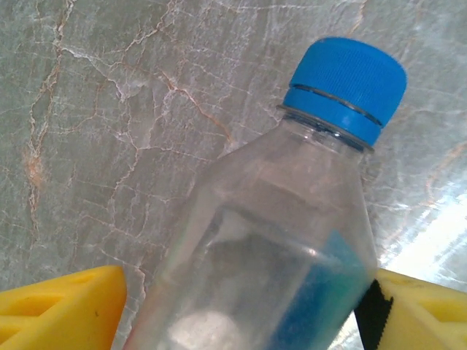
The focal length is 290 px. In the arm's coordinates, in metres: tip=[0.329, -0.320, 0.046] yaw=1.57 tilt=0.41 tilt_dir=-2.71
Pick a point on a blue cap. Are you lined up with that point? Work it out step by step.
Blue cap: at (346, 81)
Where the gripper would land: (233, 281)
Offset right in the picture ≈ 0.031 m
Offset up in the picture ≈ 0.059 m
Picture right, in the arm's axes = (cos(yaw), sin(yaw)) = (cos(1.57), sin(1.57)) = (0.001, 1.000)
Picture up, in the arm's axes = (-sin(yaw), cos(yaw)) = (-1.000, 0.001)
Move = offset right × picture right + offset up × picture up = 0.031 × (0.001, 1.000) + 0.059 × (-1.000, 0.001) = (-0.059, 0.031) m
Target = tip + move = (0.329, -0.320) + (-0.059, 0.031) = (0.270, -0.289) m
Distance to move = √((-0.059)² + 0.031²) = 0.067 m
Lined up (within 0.02 m)? 0.067 ≥ 0.02, so no
